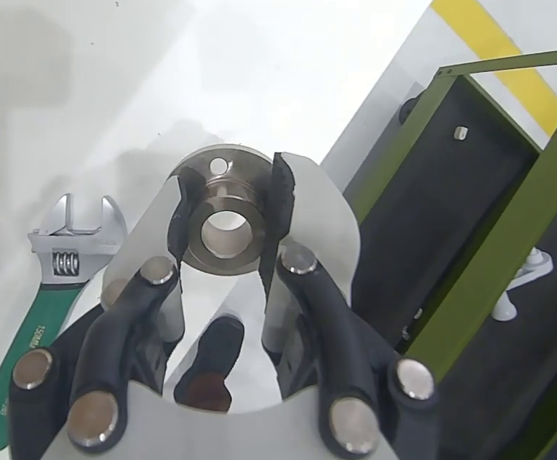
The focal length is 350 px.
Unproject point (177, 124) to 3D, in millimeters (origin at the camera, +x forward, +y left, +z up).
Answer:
(155, 49, 50)

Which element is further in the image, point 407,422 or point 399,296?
point 399,296

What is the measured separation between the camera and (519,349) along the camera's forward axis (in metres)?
0.609

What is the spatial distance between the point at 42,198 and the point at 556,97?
1318 mm

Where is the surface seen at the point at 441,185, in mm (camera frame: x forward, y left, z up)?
(822, -366, 101)

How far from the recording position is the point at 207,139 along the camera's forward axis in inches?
6.37

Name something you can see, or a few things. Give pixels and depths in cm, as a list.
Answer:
- flange (223,234): 13.1 cm

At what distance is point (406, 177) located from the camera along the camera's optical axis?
0.779 meters

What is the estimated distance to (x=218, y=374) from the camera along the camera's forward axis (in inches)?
33.70

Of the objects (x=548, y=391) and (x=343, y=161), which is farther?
(x=343, y=161)

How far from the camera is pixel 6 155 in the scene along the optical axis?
5.35 inches

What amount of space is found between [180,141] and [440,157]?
768 mm

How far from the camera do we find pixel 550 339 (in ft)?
2.058

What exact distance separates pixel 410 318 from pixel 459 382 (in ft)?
1.055

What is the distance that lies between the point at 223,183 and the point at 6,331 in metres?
0.141

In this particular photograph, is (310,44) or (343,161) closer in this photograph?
(310,44)

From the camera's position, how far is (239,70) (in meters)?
0.156

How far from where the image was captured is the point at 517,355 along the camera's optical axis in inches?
24.11
